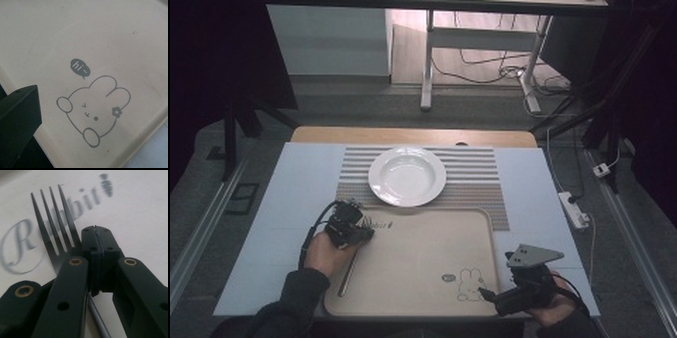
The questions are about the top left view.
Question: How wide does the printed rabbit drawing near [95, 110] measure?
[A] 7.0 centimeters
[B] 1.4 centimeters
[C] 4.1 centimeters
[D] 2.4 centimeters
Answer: A

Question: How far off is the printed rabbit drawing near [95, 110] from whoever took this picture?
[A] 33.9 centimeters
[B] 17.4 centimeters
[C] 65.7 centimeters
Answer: B

